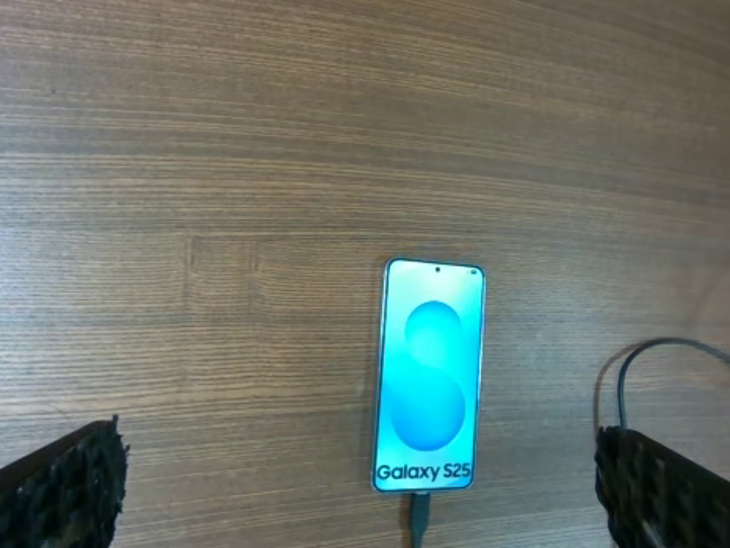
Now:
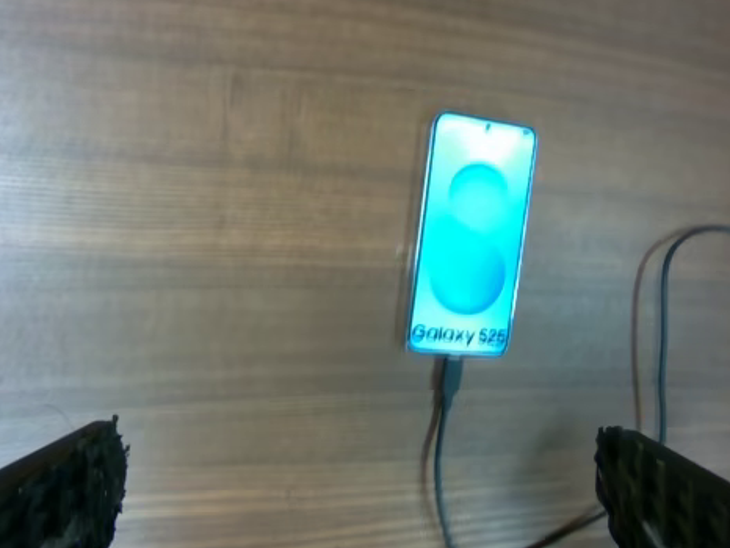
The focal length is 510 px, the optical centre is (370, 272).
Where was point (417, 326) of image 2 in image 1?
[381, 467]
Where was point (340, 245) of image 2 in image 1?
[301, 390]
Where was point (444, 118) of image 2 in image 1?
[395, 264]
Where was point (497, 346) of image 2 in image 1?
[462, 481]
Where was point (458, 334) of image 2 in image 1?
[422, 471]
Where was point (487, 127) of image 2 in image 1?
[437, 269]
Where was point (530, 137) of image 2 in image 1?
[478, 275]
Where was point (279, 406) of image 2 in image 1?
out of view
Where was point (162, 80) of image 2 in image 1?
[124, 248]
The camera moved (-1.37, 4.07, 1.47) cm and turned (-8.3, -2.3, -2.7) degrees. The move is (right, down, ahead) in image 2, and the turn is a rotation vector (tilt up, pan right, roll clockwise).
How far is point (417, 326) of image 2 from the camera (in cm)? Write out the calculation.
Match in image 1: (381, 467)
Lens distortion: small
Without the rotation = (381, 467) rotated by (8.3, 2.3, 2.7) degrees = (393, 387)
Parallax in y = 387 − 326 = 61 px
Pixels from centre = 387 − 272 = 115 px
Depth = (focal length × move down − pixels from centre × move ahead) ÷ parallax = (510 × 4.07 − 115 × 1.47) ÷ 61 = (2075.7 − 169.05) ÷ 61 = 1906.65 ÷ 61 = 31.3 cm
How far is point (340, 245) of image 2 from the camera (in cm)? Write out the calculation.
Match in image 1: (301, 390)
Lens distortion: small
Without the rotation = (301, 390) rotated by (8.3, 2.3, 2.7) degrees = (319, 311)
Parallax in y = 311 − 245 = 66 px
Pixels from centre = 311 − 272 = 39 px
Depth = (focal length × move down − pixels from centre × move ahead) ÷ parallax = (510 × 4.07 − 39 × 1.47) ÷ 66 = (2075.7 − 57.33) ÷ 66 = 2018.37 ÷ 66 = 30.6 cm
